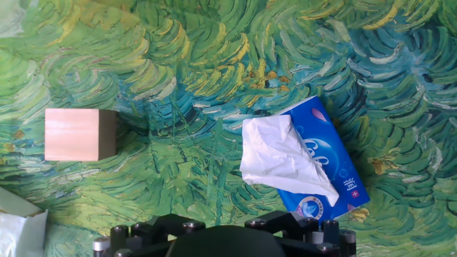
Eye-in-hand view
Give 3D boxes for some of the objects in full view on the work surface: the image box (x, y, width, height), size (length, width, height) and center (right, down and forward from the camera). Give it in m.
- pink wooden block: [45, 109, 71, 52]; [0.064, 0.056, 0.058]; [-0.173, 0.007, 0.391] m

